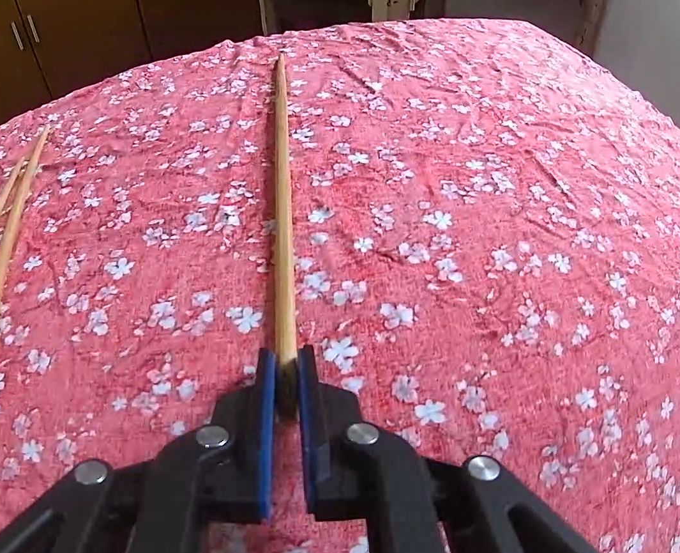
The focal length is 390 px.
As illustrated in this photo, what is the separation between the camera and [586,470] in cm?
11.1

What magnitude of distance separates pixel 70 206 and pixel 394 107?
0.661ft

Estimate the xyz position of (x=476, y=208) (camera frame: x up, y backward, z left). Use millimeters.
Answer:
(32, -181, -67)

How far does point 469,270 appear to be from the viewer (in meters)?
0.159

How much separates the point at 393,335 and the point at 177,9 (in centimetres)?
133.3

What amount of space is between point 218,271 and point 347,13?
981 mm

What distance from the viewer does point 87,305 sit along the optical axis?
0.137 meters

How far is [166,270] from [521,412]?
0.485 feet

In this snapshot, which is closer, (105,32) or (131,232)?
(131,232)

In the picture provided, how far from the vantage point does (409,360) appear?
5.30 inches

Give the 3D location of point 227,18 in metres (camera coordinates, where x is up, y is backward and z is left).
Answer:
(0.886, -1.099, 0.358)

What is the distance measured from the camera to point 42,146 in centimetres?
19.9

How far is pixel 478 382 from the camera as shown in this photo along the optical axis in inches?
5.13

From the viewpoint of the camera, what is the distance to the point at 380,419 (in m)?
0.122

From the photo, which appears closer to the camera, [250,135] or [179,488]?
[179,488]

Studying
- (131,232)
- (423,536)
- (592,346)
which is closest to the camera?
(423,536)

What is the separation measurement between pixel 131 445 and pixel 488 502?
0.108m

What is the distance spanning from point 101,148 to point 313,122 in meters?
0.132

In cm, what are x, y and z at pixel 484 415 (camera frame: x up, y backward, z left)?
(-4.7, -12.3, -5.1)

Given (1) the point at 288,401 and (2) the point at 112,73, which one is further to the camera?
(2) the point at 112,73

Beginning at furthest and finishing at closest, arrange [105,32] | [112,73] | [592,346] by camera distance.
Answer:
[112,73]
[105,32]
[592,346]

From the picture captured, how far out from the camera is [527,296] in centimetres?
15.3

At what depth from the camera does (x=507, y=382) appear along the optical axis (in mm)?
131
